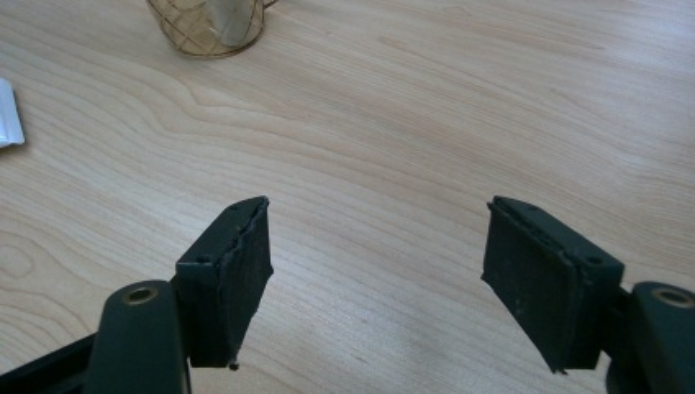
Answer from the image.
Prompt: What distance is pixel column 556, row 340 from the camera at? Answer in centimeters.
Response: approx. 7.3 centimeters

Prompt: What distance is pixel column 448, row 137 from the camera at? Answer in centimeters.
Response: approx. 19.9 centimeters

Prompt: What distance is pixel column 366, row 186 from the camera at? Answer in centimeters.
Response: approx. 18.3 centimeters

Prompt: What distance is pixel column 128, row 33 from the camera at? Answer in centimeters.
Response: approx. 25.2 centimeters

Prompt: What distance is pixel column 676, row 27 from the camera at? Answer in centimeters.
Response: approx. 25.1 centimeters

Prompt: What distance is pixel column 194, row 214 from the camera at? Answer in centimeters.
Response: approx. 17.5 centimeters

